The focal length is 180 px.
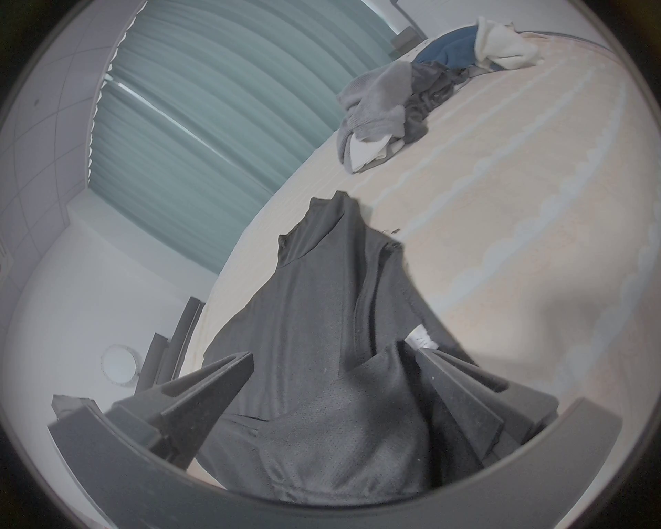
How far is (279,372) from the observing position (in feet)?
0.567

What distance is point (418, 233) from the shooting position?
0.147 metres

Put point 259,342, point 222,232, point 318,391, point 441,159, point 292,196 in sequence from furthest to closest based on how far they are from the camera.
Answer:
point 222,232
point 292,196
point 259,342
point 441,159
point 318,391

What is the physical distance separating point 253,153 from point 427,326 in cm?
173.6

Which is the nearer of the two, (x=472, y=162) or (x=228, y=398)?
(x=228, y=398)

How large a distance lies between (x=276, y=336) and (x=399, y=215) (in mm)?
204

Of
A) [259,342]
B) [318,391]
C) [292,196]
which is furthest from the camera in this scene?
[292,196]

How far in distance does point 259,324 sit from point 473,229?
0.970ft

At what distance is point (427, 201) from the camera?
157mm

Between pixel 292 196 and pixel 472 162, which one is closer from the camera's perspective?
pixel 472 162

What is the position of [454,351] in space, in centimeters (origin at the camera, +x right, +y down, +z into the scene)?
(7.1, 5.0, 8.3)

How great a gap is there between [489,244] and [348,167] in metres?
0.297

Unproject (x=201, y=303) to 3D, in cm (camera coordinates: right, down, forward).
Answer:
(-169.2, 51.2, 200.5)

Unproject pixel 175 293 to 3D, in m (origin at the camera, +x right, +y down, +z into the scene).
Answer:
(-2.027, 0.379, 1.862)

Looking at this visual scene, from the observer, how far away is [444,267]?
4.53 inches

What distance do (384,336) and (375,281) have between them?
1.83 inches

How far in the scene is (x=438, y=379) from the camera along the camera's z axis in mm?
64

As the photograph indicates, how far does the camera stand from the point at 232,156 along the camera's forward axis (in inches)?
52.09

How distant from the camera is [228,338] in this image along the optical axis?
1.140 ft

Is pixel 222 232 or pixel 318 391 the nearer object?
pixel 318 391

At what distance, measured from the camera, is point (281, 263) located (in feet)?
1.044

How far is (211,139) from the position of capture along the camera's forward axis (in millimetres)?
1187

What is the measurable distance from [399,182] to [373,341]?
0.622ft
